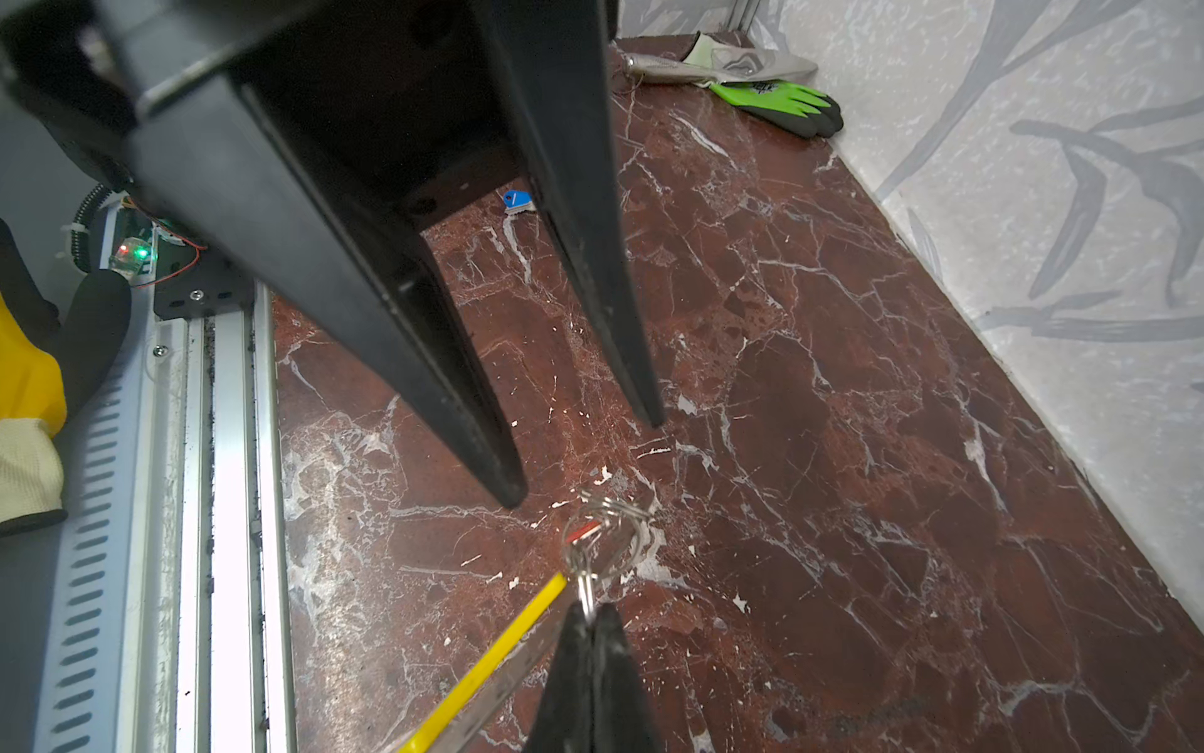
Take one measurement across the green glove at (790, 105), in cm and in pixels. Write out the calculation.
Actual span ≈ 16.1 cm
Opposite edges: (734, 83), (842, 126)
Span in the image = √((842 - 734)² + (126 - 83)²) = 116 px
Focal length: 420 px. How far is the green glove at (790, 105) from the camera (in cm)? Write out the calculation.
Distance from the camera = focal length × actual span / span in the image = 420 × 16.1 / 116 = 58.3 cm
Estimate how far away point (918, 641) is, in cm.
33.6
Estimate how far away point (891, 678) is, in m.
0.32
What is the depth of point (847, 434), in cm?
40.5
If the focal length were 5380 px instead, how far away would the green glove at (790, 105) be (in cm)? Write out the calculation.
Distance from the camera = focal length × actual span / span in the image = 5380 × 16.1 / 116 = 746.7 cm
